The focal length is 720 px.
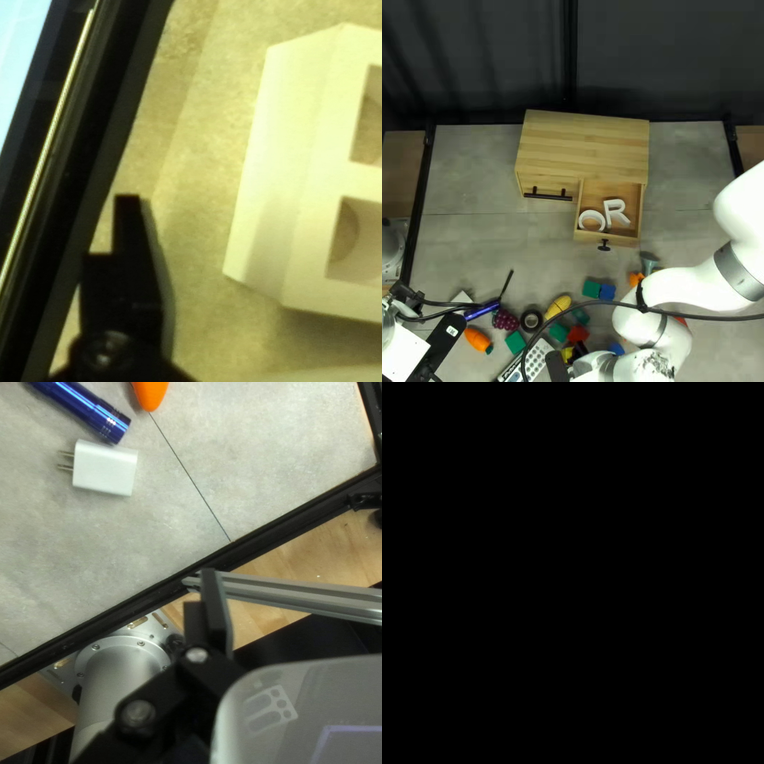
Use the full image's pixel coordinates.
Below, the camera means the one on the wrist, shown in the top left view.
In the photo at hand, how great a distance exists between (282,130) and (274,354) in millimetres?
67

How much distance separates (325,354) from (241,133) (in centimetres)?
6.8

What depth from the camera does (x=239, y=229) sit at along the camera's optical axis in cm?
20.1

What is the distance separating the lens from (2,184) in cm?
17.5

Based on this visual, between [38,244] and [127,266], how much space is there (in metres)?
0.061

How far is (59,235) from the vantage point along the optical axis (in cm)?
18.8

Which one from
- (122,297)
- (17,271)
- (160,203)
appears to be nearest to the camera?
(122,297)

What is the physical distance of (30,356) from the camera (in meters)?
0.195

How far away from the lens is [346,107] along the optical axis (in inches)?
6.76

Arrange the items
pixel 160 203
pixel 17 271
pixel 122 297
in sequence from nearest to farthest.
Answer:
pixel 122 297 → pixel 17 271 → pixel 160 203

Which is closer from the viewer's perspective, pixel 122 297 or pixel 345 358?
pixel 122 297

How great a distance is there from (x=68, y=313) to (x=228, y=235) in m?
0.050

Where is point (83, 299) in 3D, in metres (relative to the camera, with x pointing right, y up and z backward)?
(-0.019, -0.019, -0.127)

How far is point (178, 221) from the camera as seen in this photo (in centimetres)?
20.4

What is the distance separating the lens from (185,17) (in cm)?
20.2

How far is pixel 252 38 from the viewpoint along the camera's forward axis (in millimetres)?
207

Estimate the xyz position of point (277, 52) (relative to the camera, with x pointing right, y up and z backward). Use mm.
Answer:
(22, 37, -201)

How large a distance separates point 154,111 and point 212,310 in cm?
5.8

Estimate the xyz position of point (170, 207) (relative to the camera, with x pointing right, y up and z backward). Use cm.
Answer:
(-0.6, -0.5, -20.3)

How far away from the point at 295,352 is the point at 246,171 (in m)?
0.054

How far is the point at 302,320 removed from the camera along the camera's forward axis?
8.49 inches

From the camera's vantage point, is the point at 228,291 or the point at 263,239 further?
the point at 228,291

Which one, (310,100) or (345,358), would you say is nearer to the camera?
(310,100)
